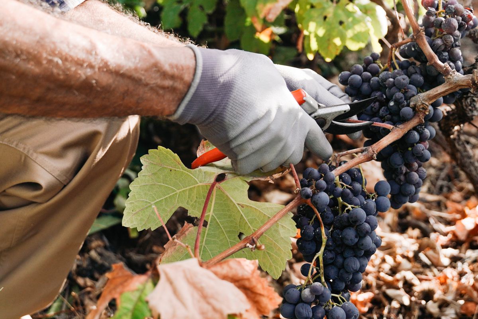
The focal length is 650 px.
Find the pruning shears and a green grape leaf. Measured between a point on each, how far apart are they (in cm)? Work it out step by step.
Pruning shears: pixel (318, 114), depth ≈ 68.9 cm
Green grape leaf: pixel (219, 214), depth ≈ 69.9 cm
Offset across the image ≈ 15.0 cm
Depth offset = 69.9 - 68.9 = 1.0 cm
Straight-line distance = sqrt(offset across the image^2 + depth offset^2) = sqrt(15.0^2 + 1.0^2) = 15.0 cm
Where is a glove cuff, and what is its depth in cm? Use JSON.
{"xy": [191, 87], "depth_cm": 62.6}
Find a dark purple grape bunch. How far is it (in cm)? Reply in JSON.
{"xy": [397, 114], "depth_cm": 69.3}
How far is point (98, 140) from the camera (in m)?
0.768
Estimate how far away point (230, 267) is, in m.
0.555
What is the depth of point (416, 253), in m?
0.931
